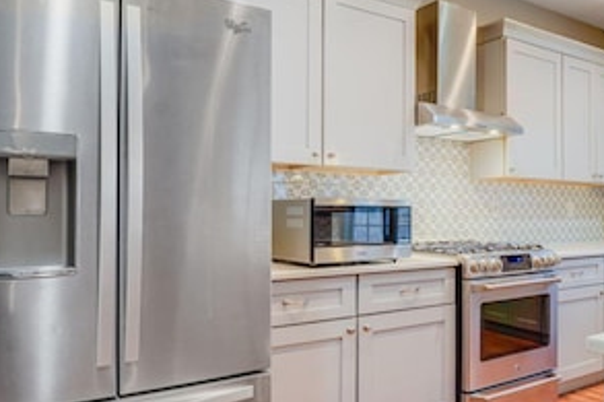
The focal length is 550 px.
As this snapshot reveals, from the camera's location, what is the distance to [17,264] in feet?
5.19

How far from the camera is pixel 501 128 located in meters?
3.35

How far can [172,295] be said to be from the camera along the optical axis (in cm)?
169

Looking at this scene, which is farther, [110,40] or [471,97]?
[471,97]

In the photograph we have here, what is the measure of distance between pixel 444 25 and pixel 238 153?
2.01 m

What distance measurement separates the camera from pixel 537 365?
10.0 ft

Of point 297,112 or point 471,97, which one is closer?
point 297,112

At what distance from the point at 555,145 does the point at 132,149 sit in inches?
125

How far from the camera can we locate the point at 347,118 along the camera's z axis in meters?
2.89

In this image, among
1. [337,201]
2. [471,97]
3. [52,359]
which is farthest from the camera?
[471,97]

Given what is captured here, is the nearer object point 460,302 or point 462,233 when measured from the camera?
point 460,302

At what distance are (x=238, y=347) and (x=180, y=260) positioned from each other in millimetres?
342

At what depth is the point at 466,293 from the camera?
2.82 meters

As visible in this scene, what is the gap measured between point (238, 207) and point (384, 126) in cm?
144

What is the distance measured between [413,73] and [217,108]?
5.54 ft

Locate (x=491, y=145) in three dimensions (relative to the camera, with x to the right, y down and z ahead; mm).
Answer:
(1327, -381, 3677)

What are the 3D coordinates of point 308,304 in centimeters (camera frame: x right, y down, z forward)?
(4, 46, 242)

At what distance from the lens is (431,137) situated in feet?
11.9

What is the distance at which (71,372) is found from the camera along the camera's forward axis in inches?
61.6

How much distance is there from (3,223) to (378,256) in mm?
1605

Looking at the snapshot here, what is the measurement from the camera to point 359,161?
2927 millimetres

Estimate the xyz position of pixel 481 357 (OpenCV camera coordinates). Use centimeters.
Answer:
(98, 85, 284)

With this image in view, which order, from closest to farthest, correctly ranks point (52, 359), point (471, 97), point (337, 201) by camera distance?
point (52, 359) < point (337, 201) < point (471, 97)
